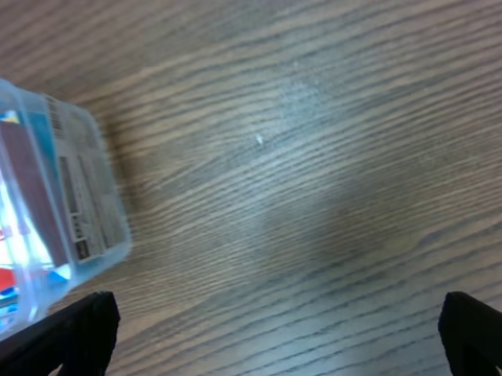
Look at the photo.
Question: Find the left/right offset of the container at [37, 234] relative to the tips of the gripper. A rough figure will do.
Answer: Left by 11 cm.

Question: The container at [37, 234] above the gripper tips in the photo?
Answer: Yes.

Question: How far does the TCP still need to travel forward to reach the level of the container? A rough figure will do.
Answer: 6 cm.

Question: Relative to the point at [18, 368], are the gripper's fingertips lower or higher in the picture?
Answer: Higher.

